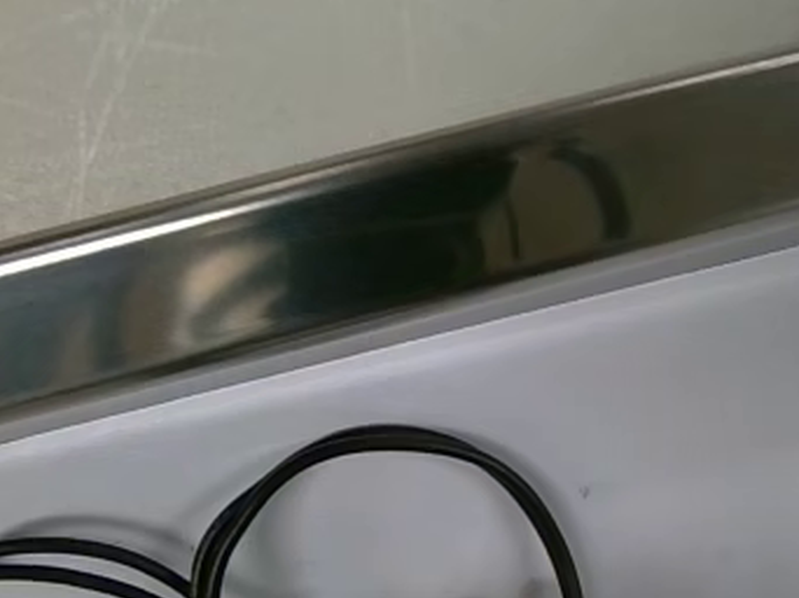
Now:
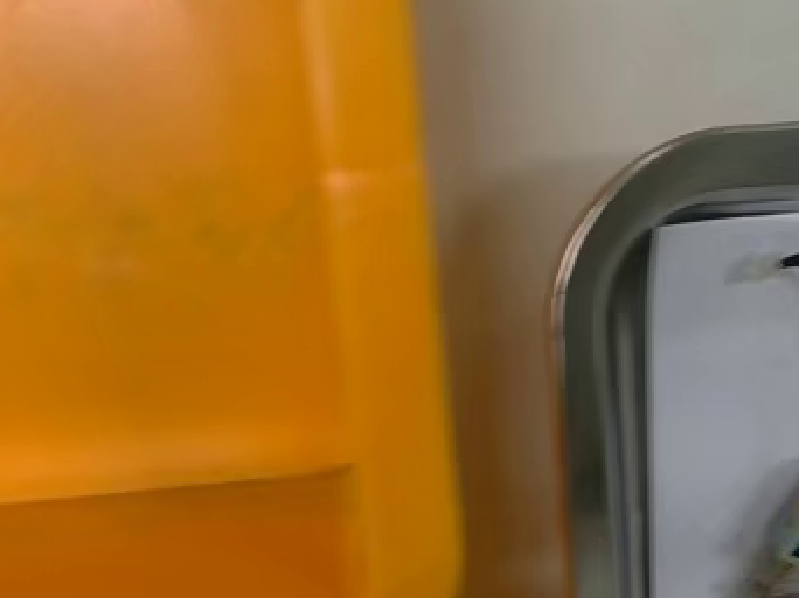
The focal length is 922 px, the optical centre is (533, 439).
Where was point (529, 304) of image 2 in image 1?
out of view
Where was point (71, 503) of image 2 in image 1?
out of view
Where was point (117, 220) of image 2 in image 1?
out of view
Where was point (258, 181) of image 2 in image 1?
out of view
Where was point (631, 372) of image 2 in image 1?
out of view
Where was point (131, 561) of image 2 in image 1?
out of view
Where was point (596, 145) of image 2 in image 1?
out of view
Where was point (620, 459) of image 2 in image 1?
out of view
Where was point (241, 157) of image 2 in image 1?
out of view
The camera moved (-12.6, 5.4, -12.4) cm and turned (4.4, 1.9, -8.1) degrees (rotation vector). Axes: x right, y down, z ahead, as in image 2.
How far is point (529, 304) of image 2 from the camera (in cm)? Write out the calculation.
Same point in image 1: out of view, so can't triangulate
Depth by eye: about 22.2 cm
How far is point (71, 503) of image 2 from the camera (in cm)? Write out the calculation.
Same point in image 1: out of view, so can't triangulate
Depth by eye: about 21.9 cm
